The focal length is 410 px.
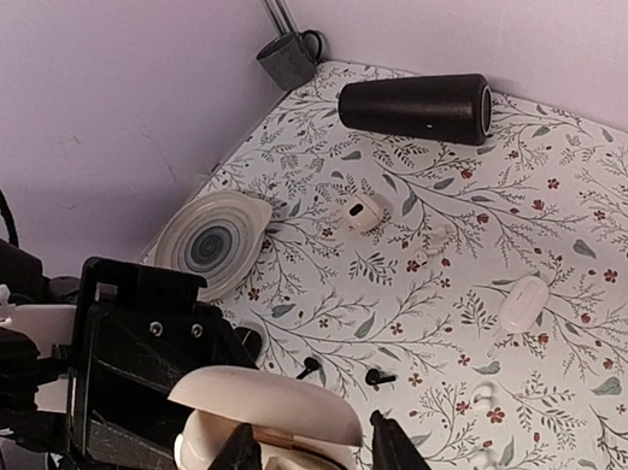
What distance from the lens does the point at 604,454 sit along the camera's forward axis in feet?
0.930

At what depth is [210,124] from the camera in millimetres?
732

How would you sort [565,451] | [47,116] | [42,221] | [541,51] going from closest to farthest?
[565,451], [541,51], [47,116], [42,221]

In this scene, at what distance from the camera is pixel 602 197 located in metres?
0.422

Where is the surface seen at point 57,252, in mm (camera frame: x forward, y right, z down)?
(593, -428, 31)

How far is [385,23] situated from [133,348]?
0.635 metres

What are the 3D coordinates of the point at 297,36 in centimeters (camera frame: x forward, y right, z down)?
(70.9, -3.1, -37.1)

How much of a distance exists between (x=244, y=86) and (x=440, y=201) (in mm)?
457

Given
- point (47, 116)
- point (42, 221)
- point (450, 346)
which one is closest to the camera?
point (450, 346)

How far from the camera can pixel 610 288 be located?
1.199ft

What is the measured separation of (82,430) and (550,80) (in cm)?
63.1

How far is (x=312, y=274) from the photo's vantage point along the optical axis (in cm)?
51.6

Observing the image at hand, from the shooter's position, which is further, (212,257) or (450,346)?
(212,257)

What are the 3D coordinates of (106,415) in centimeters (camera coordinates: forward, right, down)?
(14.0, -8.3, 7.3)

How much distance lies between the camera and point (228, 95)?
737 millimetres

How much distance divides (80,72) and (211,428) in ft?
1.986

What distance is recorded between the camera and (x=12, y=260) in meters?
0.183

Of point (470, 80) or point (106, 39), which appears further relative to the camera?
point (106, 39)

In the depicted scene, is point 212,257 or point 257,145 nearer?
point 212,257

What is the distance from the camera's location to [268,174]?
64.6 centimetres

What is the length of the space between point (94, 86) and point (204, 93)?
0.210 meters

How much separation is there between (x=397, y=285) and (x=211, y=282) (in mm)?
251

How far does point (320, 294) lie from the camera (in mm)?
497
